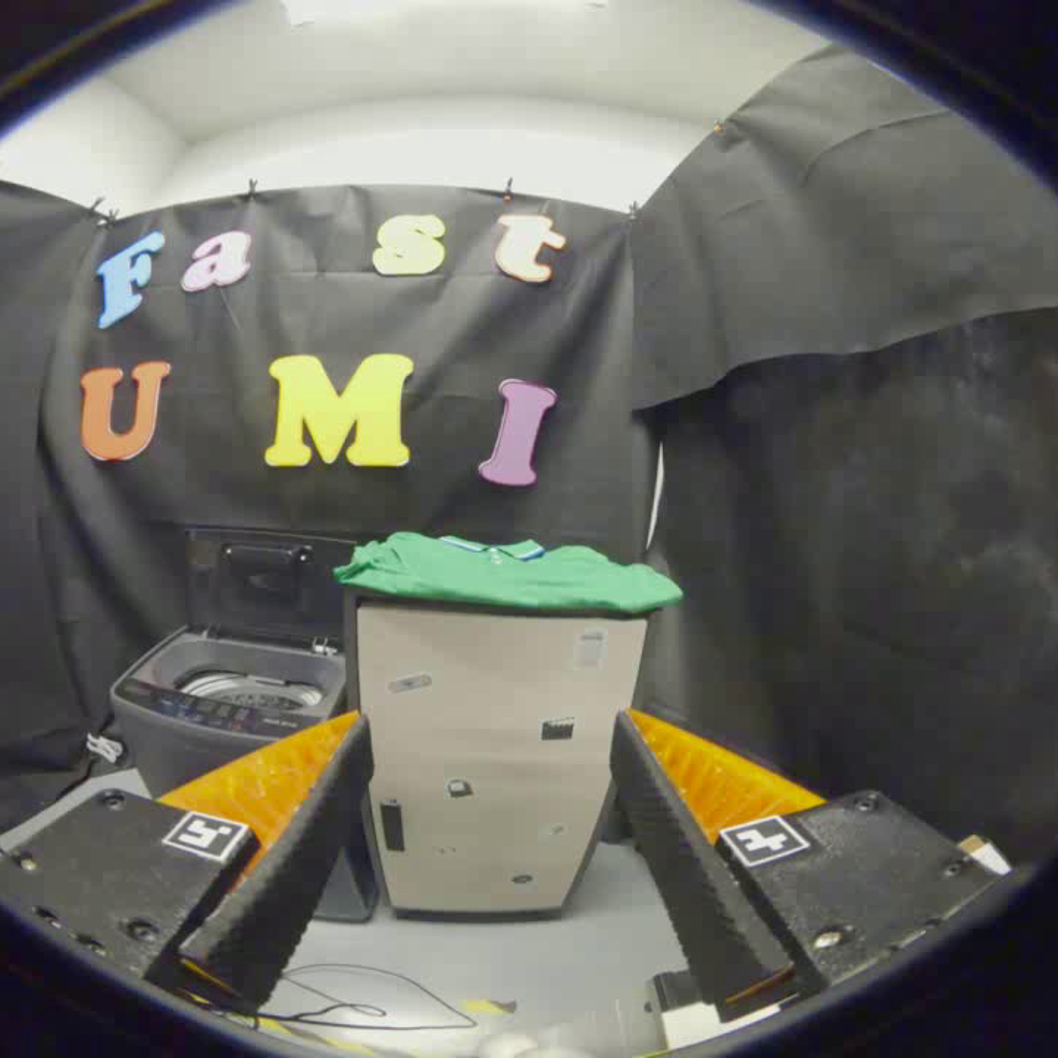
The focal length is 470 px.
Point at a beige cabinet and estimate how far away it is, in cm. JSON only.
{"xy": [491, 763], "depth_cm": 57.0}
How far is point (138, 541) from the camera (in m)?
1.017
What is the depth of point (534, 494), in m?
1.183
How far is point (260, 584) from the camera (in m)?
0.799
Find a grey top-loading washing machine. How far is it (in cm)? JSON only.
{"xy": [229, 713], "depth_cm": 55.3}
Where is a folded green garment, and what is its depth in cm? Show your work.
Location: (513, 575)
Edges: (349, 563), (679, 588)
Size in pixels = √((679 - 349)² + (588 - 563)²) = 331 px
Physical size ≈ 41.8 cm
Depth = focal length × physical size / size in pixels = 470 × 41.8 / 331 = 59.4 cm
